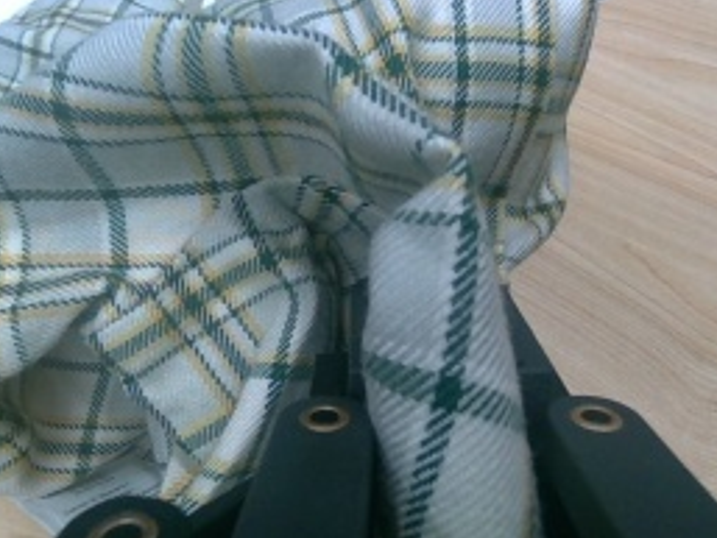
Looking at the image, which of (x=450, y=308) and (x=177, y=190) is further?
(x=177, y=190)

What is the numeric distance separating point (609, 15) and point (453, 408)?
1.053 feet

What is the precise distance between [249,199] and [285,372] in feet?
0.104

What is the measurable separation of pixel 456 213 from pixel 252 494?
0.039m

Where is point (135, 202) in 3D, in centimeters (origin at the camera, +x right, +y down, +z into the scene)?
(-4.1, -1.2, 11.2)

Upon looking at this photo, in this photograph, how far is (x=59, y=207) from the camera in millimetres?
110

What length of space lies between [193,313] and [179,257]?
11mm

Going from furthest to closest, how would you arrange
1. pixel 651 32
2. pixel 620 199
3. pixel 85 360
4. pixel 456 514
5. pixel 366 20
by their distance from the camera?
1. pixel 651 32
2. pixel 620 199
3. pixel 85 360
4. pixel 366 20
5. pixel 456 514

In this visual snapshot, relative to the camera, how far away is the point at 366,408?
0.077m

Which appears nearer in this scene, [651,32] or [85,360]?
[85,360]

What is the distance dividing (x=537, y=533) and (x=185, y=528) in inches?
1.53

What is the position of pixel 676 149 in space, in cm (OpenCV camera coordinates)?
(15.0, -5.6, 28.2)

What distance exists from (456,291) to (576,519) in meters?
0.028

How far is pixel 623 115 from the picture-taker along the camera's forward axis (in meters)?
0.292

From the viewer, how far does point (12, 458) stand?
0.138m

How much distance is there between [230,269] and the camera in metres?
0.111

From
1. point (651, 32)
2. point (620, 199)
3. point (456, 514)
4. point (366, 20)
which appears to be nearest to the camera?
point (456, 514)

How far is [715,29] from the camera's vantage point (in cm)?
31.7

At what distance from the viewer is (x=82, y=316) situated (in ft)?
0.380

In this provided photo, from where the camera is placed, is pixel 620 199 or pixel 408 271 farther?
pixel 620 199

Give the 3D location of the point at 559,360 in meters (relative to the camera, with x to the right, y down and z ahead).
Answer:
(0.079, 0.036, 0.237)

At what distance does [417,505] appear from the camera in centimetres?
6.7

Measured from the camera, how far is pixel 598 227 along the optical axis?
26.4cm
